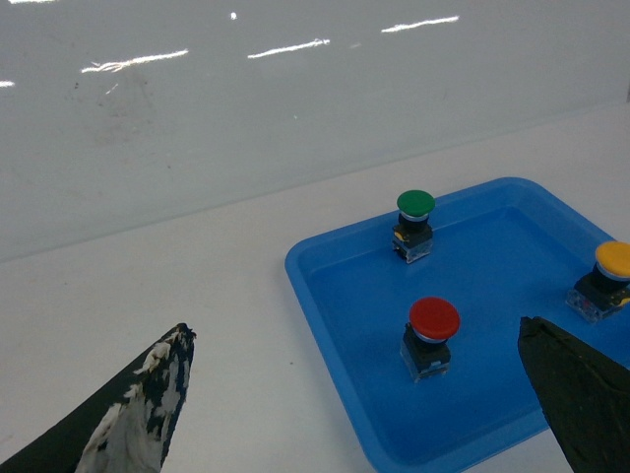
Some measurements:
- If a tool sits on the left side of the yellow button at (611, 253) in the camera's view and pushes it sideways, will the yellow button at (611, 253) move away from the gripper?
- yes
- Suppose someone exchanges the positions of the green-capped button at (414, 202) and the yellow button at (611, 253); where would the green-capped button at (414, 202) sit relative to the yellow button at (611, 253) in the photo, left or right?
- right
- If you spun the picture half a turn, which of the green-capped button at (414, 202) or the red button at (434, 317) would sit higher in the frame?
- the red button
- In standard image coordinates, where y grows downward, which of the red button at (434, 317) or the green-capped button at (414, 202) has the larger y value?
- the red button
